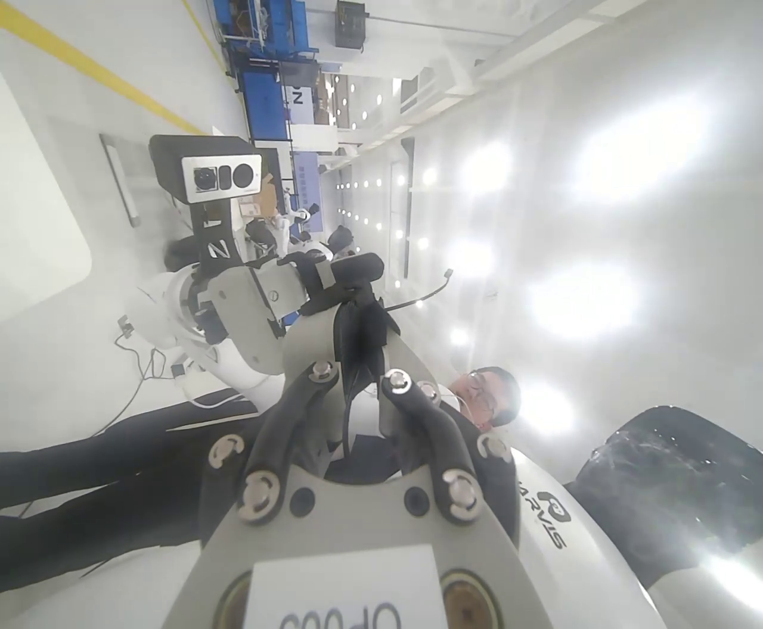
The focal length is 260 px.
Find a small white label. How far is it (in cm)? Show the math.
Pixel: (388, 588)
Edge pixels: (250, 587), (439, 587)
Size in the image = 439 − 250 = 189 px
Actual size ≈ 3.4 cm
Depth = focal length × actual size / size in the image = 260 × 3.4 / 189 = 4.7 cm
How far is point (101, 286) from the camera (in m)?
1.40
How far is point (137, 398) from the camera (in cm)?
153.8
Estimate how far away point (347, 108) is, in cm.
646.1
